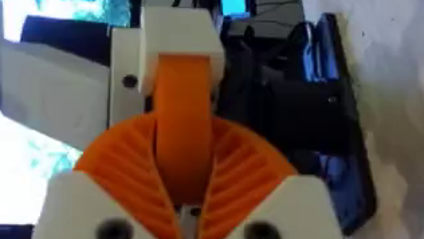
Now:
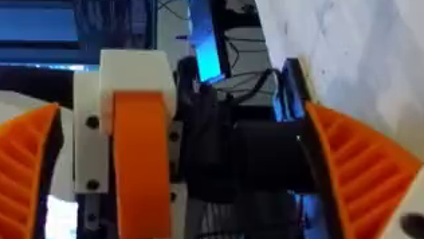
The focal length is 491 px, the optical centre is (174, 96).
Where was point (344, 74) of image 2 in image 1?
[386, 40]
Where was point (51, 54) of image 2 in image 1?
out of view
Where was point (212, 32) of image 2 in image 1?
out of view
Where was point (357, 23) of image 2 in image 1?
out of view
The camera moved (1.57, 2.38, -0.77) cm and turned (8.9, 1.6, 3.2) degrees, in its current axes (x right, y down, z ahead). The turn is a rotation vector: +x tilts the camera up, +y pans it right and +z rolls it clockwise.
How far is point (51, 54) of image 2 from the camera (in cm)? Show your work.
In image 1: out of view, so can't triangulate
Depth: about 454.5 cm
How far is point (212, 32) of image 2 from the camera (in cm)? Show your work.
In image 1: out of view, so can't triangulate
Depth: about 119.0 cm
